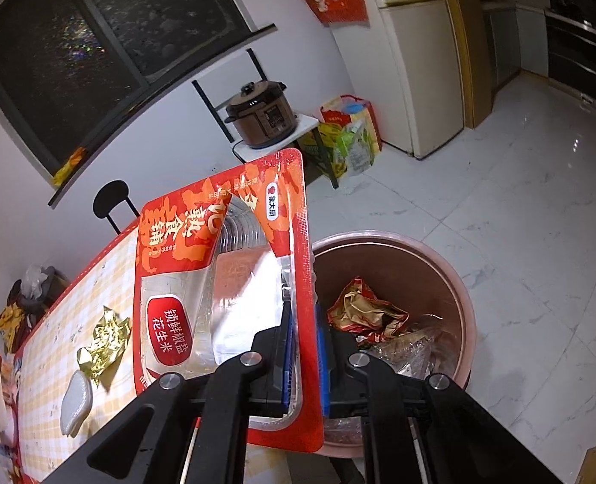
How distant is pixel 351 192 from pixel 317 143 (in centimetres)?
32.4

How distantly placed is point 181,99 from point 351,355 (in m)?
1.44

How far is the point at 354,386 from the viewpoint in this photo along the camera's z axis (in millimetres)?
68

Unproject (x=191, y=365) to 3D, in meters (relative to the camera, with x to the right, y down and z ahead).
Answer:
(-0.060, 0.070, 0.129)

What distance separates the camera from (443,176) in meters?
1.20

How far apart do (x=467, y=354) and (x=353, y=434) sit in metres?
0.14

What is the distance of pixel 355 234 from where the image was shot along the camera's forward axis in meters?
0.32

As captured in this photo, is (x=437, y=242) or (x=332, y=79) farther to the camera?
(x=332, y=79)

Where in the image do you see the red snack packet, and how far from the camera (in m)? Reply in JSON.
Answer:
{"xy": [217, 281], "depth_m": 0.127}

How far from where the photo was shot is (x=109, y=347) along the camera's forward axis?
1.051ft

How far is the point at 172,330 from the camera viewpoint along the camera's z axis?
0.441 feet

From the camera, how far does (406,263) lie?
0.987ft

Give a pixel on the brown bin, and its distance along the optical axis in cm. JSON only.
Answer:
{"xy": [452, 281], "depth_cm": 23.6}

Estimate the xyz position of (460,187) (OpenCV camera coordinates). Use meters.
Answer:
(0.811, -0.274, 1.115)

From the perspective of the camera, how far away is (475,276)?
2.796ft

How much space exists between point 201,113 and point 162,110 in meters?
0.21

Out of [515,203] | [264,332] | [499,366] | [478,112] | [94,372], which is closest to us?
[264,332]

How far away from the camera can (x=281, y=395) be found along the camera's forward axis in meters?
0.07

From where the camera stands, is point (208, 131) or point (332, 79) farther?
point (332, 79)
